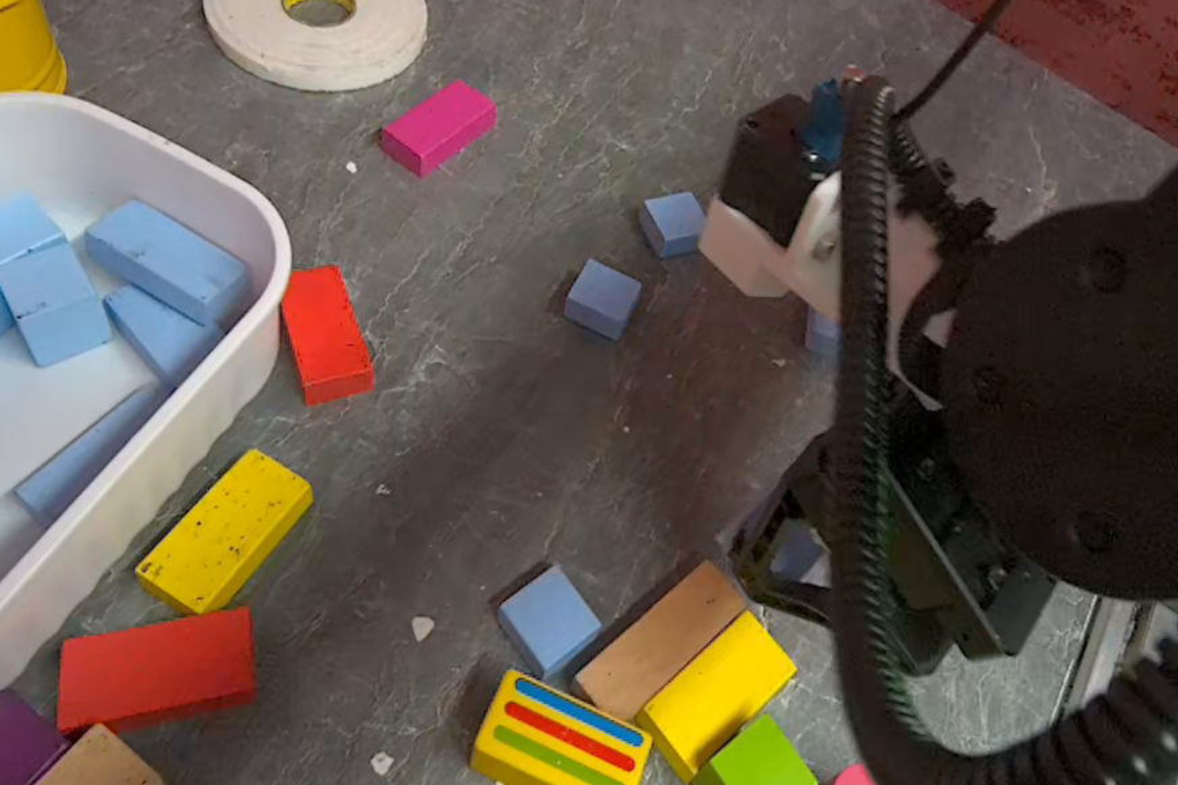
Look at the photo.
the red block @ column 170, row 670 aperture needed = 3.2 cm
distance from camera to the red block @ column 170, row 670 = 31.7 cm
